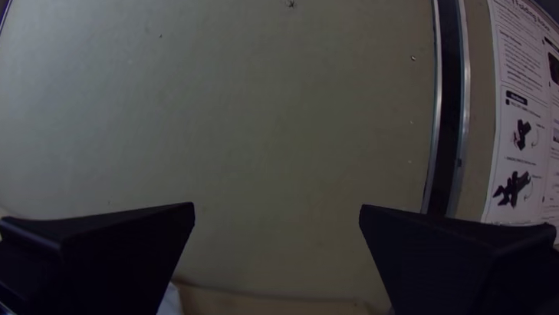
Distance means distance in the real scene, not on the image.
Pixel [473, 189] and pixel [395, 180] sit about 0.24 meters from each other.
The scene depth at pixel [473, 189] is 0.54 meters.
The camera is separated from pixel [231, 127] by 0.53 meters.
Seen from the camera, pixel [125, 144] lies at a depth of 0.53 meters.
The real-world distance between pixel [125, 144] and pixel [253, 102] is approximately 0.31 meters.
